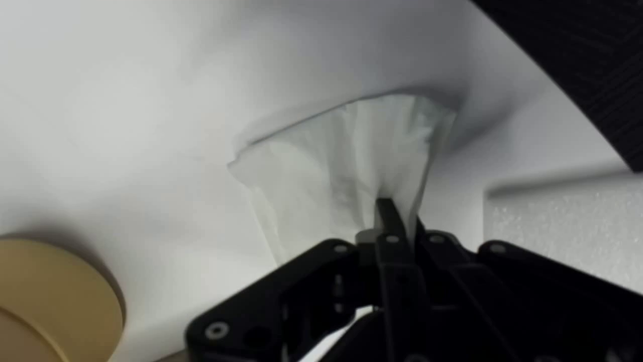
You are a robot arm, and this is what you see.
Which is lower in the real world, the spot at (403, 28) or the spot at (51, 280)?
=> The spot at (403, 28) is lower.
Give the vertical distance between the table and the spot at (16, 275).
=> It's 1.3 inches up.
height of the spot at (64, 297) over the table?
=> Its height is 1.2 inches.
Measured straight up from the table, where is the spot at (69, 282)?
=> Its height is 0.9 inches.
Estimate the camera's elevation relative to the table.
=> It's 7.0 inches up.
